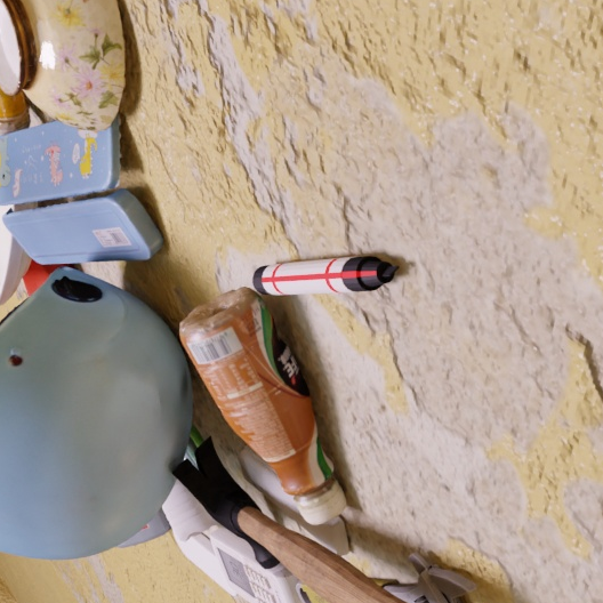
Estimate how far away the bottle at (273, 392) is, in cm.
69.4
